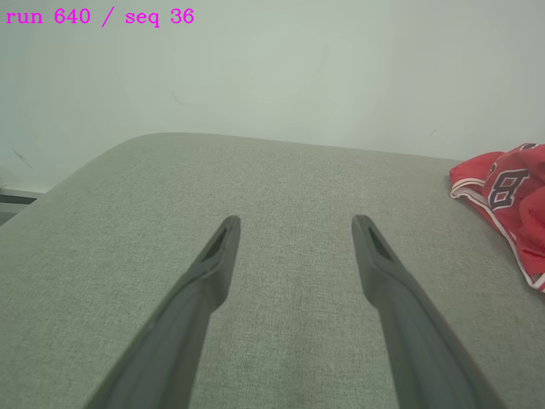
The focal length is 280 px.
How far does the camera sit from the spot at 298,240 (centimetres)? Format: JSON {"result_cm": 26.5}
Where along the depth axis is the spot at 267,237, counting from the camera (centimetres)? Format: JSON {"result_cm": 26.8}
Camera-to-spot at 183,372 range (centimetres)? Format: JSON {"result_cm": 6.3}
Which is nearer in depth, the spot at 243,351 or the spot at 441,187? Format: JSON {"result": "spot at 243,351"}
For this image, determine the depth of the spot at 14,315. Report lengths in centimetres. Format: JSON {"result_cm": 21.1}
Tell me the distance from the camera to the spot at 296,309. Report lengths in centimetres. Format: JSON {"result_cm": 21.0}
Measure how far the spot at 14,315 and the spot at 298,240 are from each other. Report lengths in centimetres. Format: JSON {"result_cm": 23.6}
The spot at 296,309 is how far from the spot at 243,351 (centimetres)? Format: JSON {"result_cm": 5.0}
